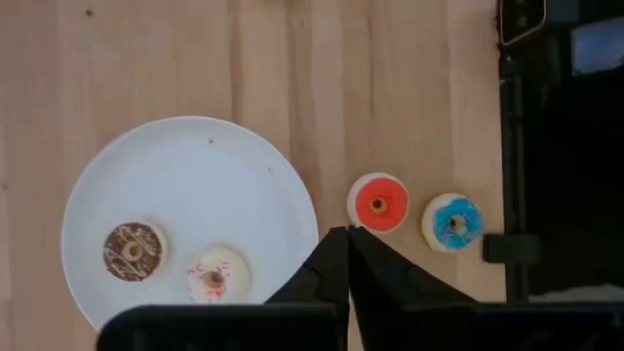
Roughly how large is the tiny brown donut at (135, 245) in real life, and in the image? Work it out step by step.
Real span ≈ 4.9 cm
Opposite edges: (103, 251), (165, 251)
Span in the image = 165 - 103 = 62 px
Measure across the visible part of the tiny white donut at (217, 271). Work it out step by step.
Real span ≈ 5.0 cm
Opposite edges: (186, 274), (250, 274)
Span in the image = 250 - 186 = 64 px
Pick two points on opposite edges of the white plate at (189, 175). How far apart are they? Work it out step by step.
Real span ≈ 19.2 cm
Opposite edges: (61, 236), (308, 195)
Span in the image = √((308 - 61)² + (236 - 195)²) = 250 px
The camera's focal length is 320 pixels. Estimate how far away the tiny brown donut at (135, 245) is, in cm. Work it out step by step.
Distance from the camera = focal length × real span / span in the image = 320 × 4.9 / 62 = 25.3 cm
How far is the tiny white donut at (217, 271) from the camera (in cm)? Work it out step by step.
Distance from the camera = focal length × real span / span in the image = 320 × 5.0 / 64 = 25.0 cm
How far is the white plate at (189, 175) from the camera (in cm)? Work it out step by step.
Distance from the camera = focal length × real span / span in the image = 320 × 19.2 / 250 = 24.6 cm
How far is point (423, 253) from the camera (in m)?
0.279
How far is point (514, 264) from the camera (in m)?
0.279
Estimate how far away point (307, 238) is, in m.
0.252
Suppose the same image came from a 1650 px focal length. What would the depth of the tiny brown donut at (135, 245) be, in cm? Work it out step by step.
Distance from the camera = focal length × real span / span in the image = 1650 × 4.9 / 62 = 130.4 cm
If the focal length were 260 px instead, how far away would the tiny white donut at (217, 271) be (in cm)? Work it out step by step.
Distance from the camera = focal length × real span / span in the image = 260 × 5.0 / 64 = 20.3 cm
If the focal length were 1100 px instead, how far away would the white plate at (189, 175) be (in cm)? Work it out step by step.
Distance from the camera = focal length × real span / span in the image = 1100 × 19.2 / 250 = 84.5 cm
